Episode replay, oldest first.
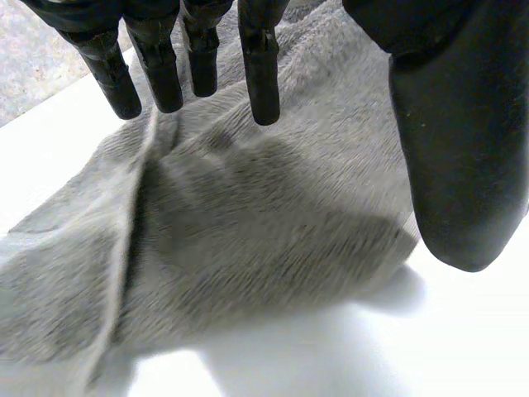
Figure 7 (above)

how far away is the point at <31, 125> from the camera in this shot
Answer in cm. 56.9 cm.
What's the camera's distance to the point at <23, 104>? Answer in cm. 62.9 cm.
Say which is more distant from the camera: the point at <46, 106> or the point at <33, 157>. The point at <46, 106>.
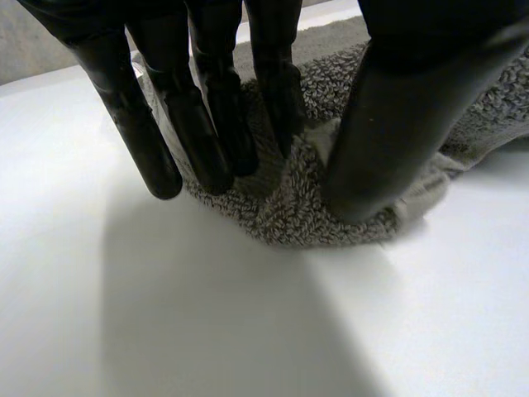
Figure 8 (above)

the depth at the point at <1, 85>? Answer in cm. 56.5 cm.
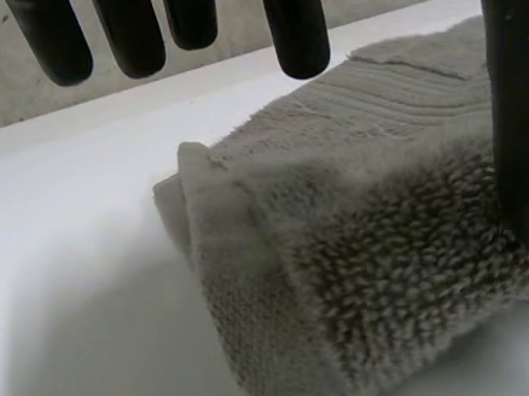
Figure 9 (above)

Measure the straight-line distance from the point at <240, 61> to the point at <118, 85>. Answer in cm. 13.2 cm.
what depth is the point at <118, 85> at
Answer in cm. 58.9 cm.
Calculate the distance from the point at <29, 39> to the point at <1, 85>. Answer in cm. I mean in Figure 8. 9.8 cm.
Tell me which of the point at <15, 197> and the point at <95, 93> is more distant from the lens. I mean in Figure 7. The point at <95, 93>.
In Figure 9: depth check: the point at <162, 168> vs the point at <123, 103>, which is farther The point at <123, 103>.
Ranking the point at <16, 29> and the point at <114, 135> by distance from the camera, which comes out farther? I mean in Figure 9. The point at <16, 29>.
